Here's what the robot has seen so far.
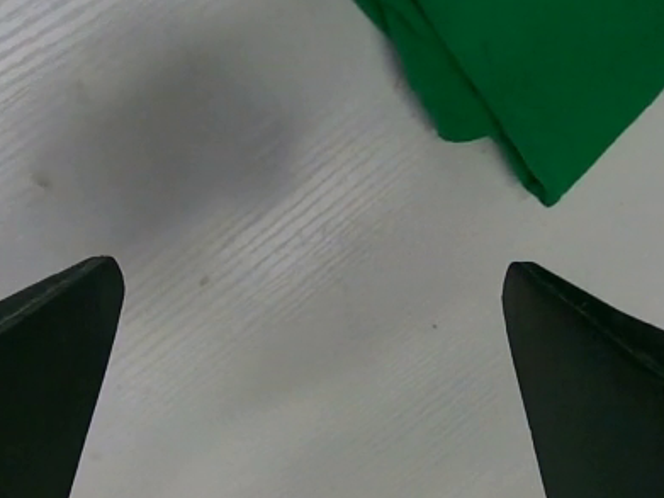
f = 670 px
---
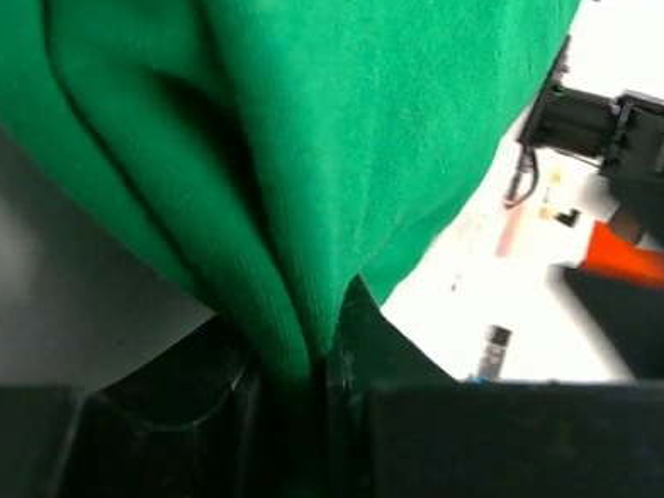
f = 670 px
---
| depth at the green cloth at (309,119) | 0.093 metres. |
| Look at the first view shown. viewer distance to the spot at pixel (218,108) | 0.217 metres. |
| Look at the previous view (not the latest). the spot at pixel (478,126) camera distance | 0.230 metres. |
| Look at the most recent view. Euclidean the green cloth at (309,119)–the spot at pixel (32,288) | 0.044 metres. |
